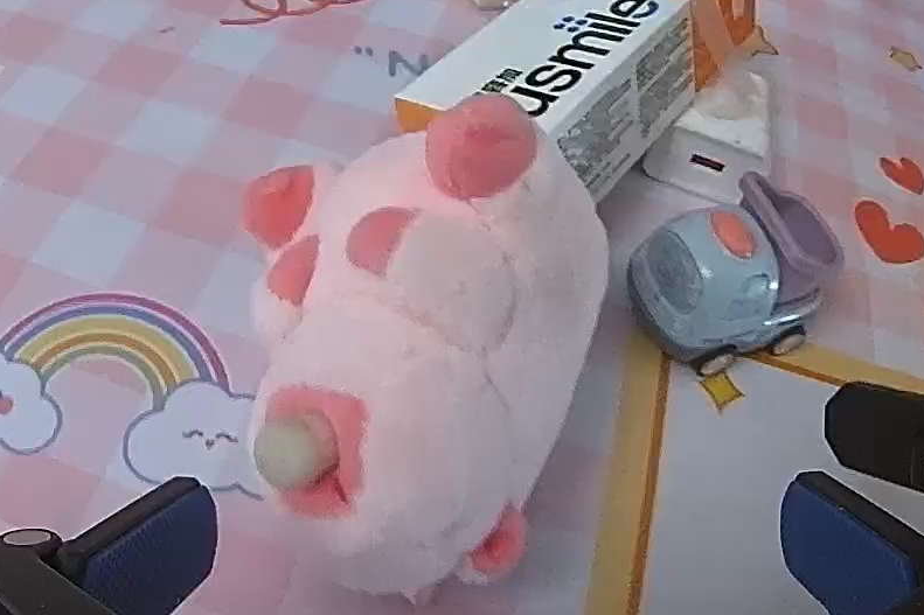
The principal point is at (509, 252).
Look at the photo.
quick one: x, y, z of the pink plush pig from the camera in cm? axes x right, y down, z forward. (-1.4, 0.4, 16.7)
